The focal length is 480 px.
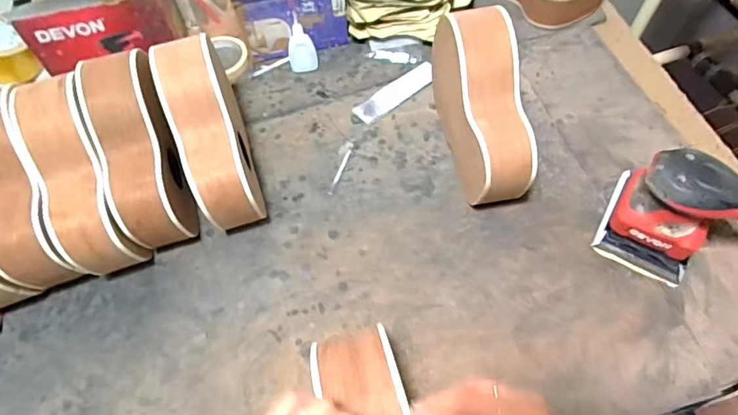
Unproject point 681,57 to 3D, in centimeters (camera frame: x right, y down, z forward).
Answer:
(72.6, -35.0, 111.4)

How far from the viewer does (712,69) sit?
1.061 m

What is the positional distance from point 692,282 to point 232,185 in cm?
56.0

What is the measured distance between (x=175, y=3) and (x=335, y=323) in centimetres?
60.3

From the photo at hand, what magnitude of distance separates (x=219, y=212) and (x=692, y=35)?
1.468 metres

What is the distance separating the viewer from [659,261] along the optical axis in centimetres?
57.5

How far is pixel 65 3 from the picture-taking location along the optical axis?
63.9 cm

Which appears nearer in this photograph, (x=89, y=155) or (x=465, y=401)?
(x=465, y=401)

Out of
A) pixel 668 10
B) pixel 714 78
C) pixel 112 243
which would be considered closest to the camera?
pixel 112 243

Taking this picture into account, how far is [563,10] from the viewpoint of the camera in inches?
30.77

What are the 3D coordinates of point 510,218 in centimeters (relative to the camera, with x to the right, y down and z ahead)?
(18.8, 1.5, 63.8)

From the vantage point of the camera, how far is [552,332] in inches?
22.19

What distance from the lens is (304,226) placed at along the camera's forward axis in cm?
64.4

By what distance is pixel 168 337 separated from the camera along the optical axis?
22.84 inches

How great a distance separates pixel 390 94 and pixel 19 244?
50.9 centimetres

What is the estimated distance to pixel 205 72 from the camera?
0.550 m

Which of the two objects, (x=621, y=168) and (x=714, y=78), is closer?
(x=621, y=168)

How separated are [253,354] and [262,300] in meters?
0.066

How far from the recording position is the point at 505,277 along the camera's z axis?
0.604 m

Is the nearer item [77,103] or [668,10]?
[77,103]

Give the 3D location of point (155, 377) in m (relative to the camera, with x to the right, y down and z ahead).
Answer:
(-0.249, 0.198, 0.558)

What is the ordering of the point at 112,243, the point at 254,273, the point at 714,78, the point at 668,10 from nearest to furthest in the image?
the point at 112,243, the point at 254,273, the point at 714,78, the point at 668,10

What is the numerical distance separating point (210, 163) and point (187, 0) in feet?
1.295
